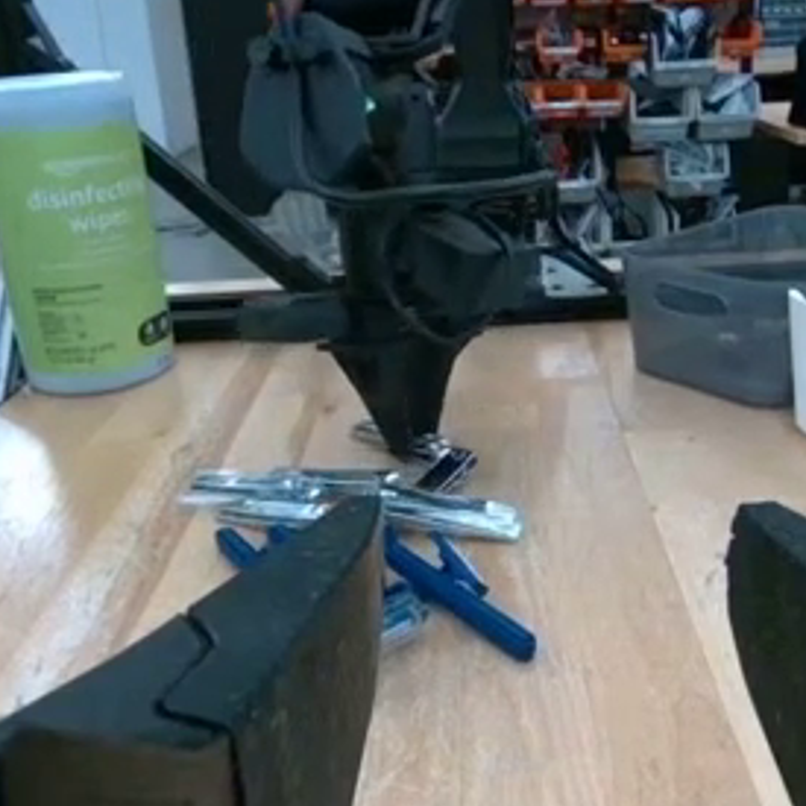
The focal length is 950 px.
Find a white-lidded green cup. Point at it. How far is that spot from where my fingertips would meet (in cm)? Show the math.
Where the fingertips would meet: at (551, 534), depth ≈ 10.9 cm
White-lidded green cup: at (54, 118), depth ≈ 59.1 cm
Forward = object depth − fingertip depth = 59.1 − 10.9 = 48.2 cm
Right of the fingertips ≈ -26.4 cm
Down from the fingertips ≈ -17.7 cm
Total distance = √(forward² + right² + down²) = √(48.2² + (-26.4)² + (-17.7)²) = 57.7 cm
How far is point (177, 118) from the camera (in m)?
4.67
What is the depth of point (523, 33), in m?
2.22
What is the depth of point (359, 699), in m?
0.09
